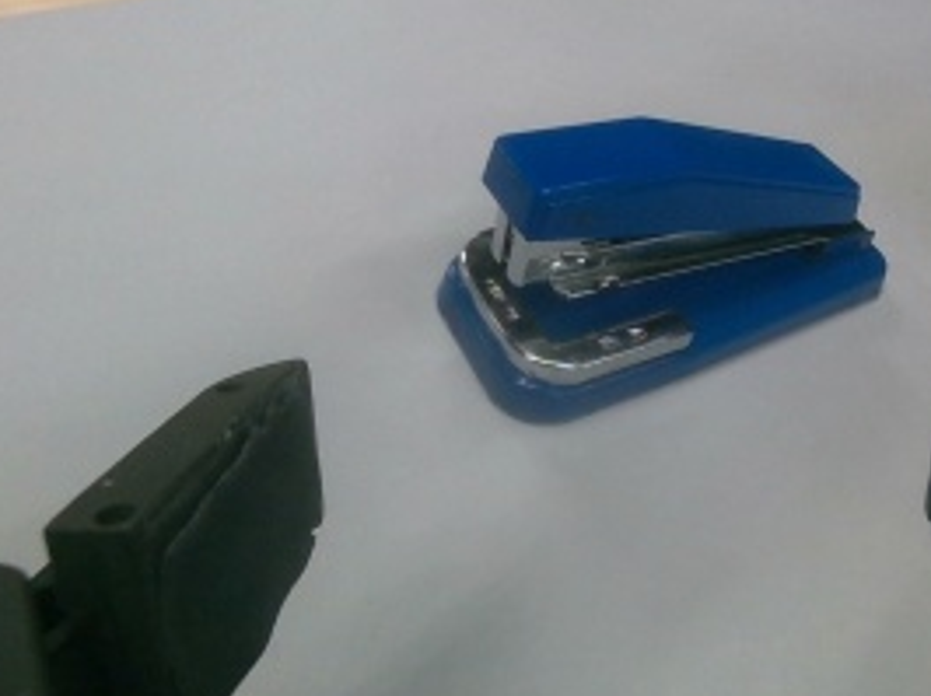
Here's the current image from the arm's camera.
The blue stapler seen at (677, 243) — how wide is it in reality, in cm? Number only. 7.0
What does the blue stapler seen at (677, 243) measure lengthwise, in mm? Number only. 119
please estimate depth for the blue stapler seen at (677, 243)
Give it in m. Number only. 0.199
